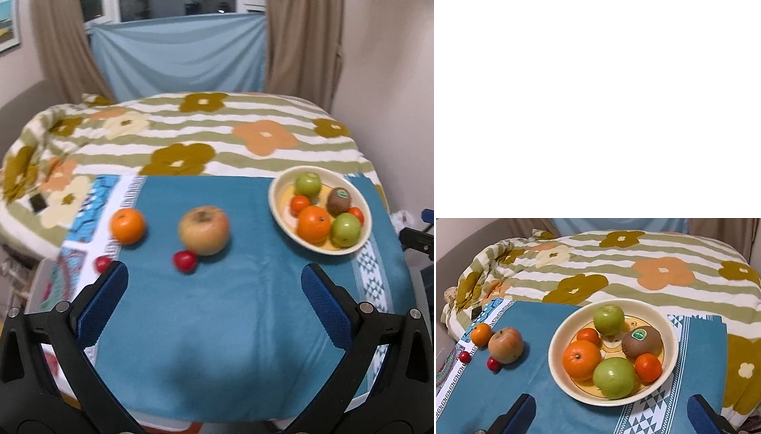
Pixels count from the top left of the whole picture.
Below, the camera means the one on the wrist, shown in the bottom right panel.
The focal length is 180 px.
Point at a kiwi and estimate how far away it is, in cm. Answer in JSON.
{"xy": [641, 342], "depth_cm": 25.0}
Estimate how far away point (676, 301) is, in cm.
61.8
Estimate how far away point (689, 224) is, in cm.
103.5
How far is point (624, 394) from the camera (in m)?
0.22
